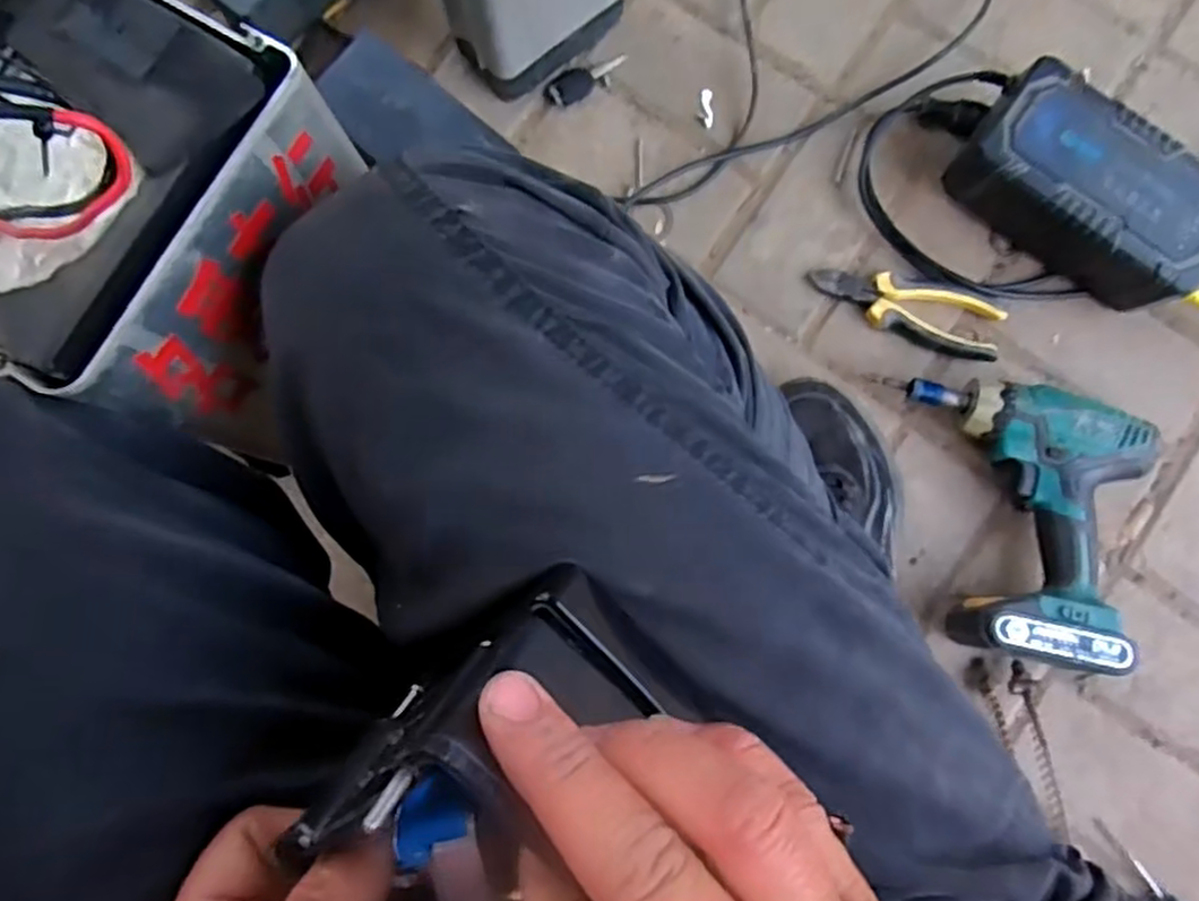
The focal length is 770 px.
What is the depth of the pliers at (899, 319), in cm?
63.6
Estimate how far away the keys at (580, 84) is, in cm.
66.9
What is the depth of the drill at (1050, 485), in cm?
58.3
